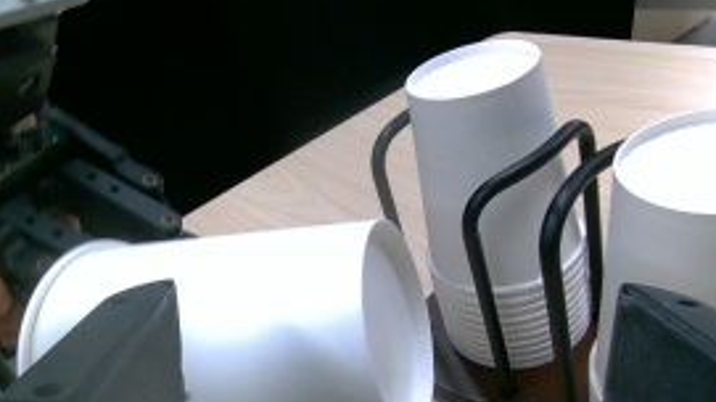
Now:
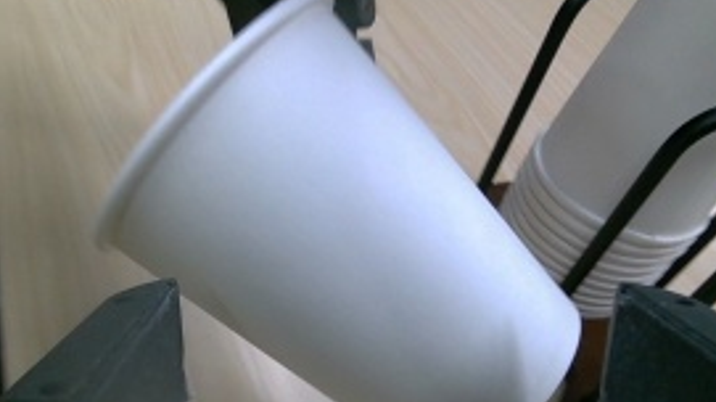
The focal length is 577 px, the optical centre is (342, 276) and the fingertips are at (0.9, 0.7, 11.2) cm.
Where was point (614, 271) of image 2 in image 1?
[515, 322]
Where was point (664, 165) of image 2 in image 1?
[473, 237]
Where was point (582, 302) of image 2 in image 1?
[515, 354]
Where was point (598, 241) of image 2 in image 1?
[485, 305]
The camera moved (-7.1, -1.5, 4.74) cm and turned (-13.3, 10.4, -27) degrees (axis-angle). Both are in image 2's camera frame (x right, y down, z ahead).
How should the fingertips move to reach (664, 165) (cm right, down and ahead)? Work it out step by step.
Match in image 1: (473, 237)
Lens distortion: small
Corrected for the turn = (473, 237) rotated by (13.3, -10.4, 27) degrees = (407, 147)
Parallax in x = 407 - 664 = -257 px
Pixels from centre = 407 - 342 = 65 px
Depth = (focal length * move right - pixels from centre * move ahead) / parallax = (577 * (-7.1) - 65 * 4.74) / (-257) = (-4096.7 - 308.1) / (-257) = -4404.8 / (-257) = 17.1 cm
Right of the camera = (x - centre x) * depth / focal length = (664 - 342) * 17.1 / 577 = 9.5 cm
Down from the camera = (y - centre y) * depth / focal length = (165 - 276) * 17.1 / 577 = -3.3 cm
Offset = (right, down, depth) - fingertips = (9.5, -3.3, 17.1) - (0.9, 0.7, 11.2) = (8.6, -4.0, 5.9) cm
Between the fingers? no
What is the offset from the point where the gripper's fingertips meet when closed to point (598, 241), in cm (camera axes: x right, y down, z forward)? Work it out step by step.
Match in image 1: (485, 305)
Lens distortion: small
Corrected for the turn = (485, 305) rotated by (13.3, -10.4, 27) degrees = (384, 212)
Parallax in x = 384 - 598 = -214 px
Pixels from centre = 384 - 342 = 42 px
Depth = (focal length * move right - pixels from centre * move ahead) / parallax = (577 * (-7.1) - 42 * 4.74) / (-214) = (-4096.7 - 199.08) / (-214) = -4295.78 / (-214) = 20.1 cm
Right of the camera = (x - centre x) * depth / focal length = (598 - 342) * 20.1 / 577 = 8.9 cm
Down from the camera = (y - centre y) * depth / focal length = (241 - 276) * 20.1 / 577 = -1.2 cm
Offset = (right, down, depth) - fingertips = (8.9, -1.2, 20.1) - (0.9, 0.7, 11.2) = (8.0, -1.9, 8.9) cm
Between the fingers? no
